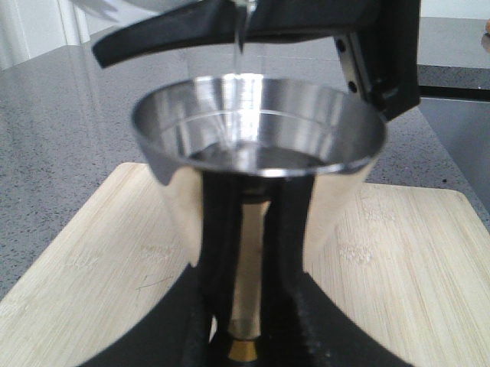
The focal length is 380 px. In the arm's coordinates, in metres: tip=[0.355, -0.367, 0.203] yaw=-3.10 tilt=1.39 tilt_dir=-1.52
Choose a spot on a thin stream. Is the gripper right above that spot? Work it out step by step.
Thin stream: at (241, 46)
Going straight down, the gripper lands at: (244, 275)
Error right in the picture ≈ 0.001 m
Error up in the picture ≈ 0.023 m
Picture right, in the arm's axes = (cos(yaw), sin(yaw)) = (cos(-3.10), sin(-3.10)) = (-0.999, -0.042)
Picture up, in the arm's axes = (-sin(yaw), cos(yaw)) = (0.042, -0.999)
Move = error right · picture right + error up · picture up = 0.001 · (-0.999, -0.042) + 0.023 · (0.042, -0.999) = (0.000, -0.023) m
New position = tip + move = (0.355, -0.367) + (0.000, -0.023) = (0.355, -0.390) m
Distance to move = √(0.000² + (-0.023)²) = 0.023 m
Lined up (within 0.02 m)? 0.023 ≥ 0.02, so no
